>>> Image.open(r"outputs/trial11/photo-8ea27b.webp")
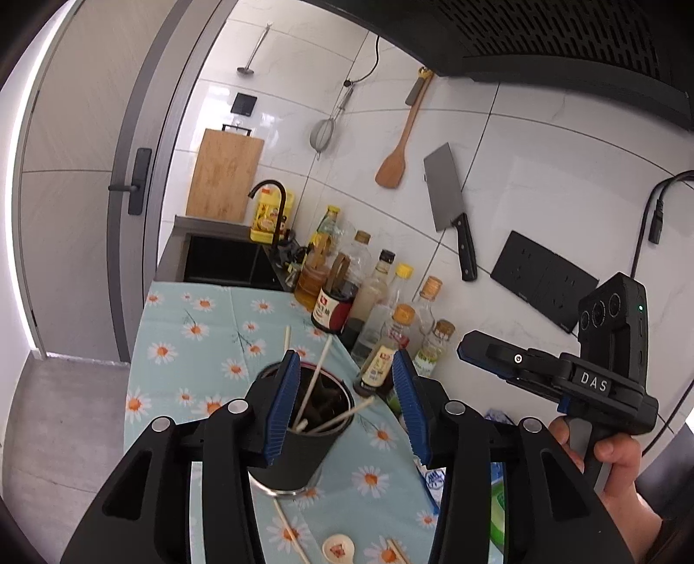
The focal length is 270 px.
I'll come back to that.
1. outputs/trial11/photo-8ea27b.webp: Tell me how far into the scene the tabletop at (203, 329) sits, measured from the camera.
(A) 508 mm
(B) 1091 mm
A
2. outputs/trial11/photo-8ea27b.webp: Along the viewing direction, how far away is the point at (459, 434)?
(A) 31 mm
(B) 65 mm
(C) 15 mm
B
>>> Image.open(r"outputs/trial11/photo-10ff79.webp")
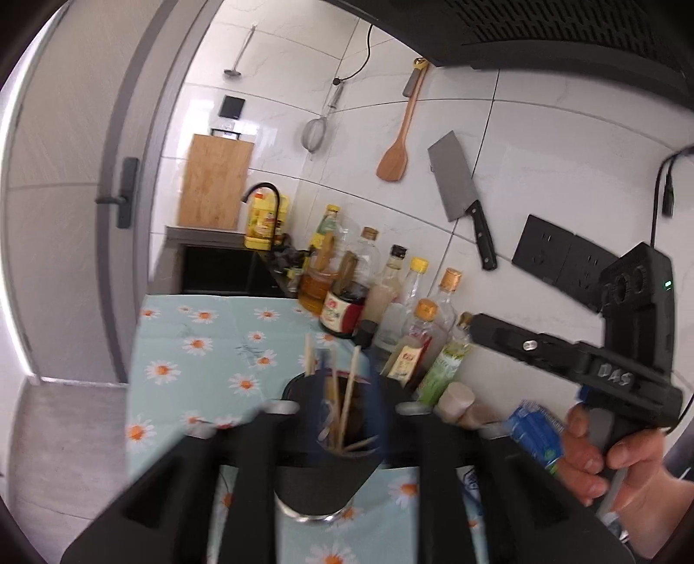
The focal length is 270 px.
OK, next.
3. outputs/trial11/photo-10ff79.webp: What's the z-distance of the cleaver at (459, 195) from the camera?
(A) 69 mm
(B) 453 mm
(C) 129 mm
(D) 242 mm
B
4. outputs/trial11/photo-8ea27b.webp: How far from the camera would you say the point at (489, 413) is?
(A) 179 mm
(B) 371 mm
B
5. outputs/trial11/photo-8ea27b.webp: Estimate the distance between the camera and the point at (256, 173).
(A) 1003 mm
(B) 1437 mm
A
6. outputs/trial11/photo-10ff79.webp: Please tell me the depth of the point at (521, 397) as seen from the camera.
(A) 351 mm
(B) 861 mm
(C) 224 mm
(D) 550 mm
A
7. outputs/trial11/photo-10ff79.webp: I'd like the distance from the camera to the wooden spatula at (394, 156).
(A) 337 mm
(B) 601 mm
B
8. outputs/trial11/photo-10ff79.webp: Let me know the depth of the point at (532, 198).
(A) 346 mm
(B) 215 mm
A
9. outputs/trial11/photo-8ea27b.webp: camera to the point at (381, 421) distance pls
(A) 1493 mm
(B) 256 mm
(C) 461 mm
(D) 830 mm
C
